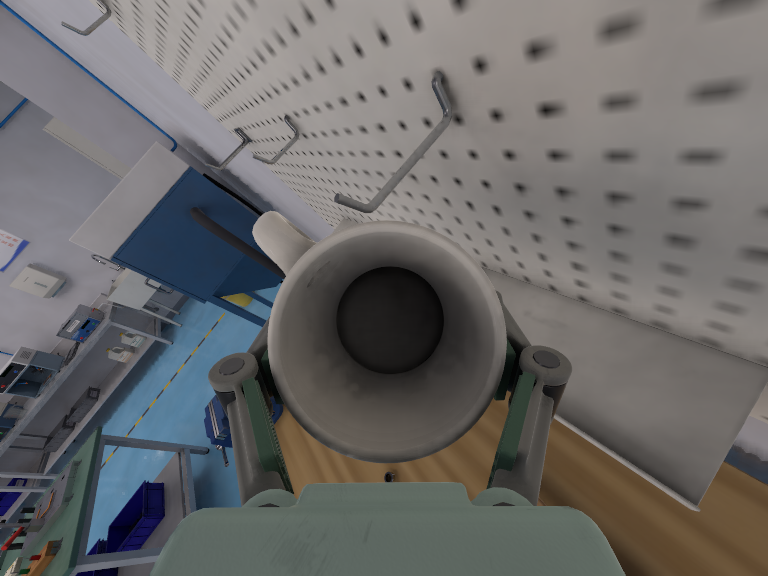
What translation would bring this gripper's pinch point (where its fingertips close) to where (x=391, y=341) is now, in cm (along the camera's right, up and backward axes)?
(0.3, -1.9, -4.7)

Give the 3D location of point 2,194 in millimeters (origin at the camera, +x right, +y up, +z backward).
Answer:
(-4089, 1002, -3078)

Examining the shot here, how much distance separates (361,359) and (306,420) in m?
0.089

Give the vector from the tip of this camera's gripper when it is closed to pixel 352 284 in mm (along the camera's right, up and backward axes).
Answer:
(-22, 18, -49)

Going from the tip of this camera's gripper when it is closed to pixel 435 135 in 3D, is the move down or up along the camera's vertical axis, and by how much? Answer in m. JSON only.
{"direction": "up", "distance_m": 0.098}

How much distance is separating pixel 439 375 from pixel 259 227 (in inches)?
4.14

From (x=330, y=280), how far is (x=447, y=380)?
2.77 inches

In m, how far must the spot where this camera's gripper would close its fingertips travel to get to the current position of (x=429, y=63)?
0.130

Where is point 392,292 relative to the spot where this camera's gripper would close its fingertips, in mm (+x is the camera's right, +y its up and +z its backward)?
(4, 13, -48)

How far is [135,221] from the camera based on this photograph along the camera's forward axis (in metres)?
1.260

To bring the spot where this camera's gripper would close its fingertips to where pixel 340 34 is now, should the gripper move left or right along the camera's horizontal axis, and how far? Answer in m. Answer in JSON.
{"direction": "left", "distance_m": 0.027}

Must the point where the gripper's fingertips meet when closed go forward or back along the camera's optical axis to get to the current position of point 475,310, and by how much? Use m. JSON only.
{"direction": "back", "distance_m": 0.025}

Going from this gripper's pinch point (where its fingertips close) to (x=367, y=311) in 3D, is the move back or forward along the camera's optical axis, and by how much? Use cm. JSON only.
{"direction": "forward", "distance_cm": 4.8}

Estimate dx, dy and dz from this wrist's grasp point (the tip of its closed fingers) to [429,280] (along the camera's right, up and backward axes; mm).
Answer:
(25, 20, -37)

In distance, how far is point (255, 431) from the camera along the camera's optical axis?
76mm

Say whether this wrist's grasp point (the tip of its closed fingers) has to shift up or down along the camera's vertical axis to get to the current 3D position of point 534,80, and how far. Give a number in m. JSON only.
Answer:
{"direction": "up", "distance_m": 0.101}

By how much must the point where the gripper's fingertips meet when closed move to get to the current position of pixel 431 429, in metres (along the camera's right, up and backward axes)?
(0.015, -0.034, 0.035)

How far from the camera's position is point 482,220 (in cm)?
24.1

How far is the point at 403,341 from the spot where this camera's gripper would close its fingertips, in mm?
51

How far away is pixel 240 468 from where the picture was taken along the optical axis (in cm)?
7.5
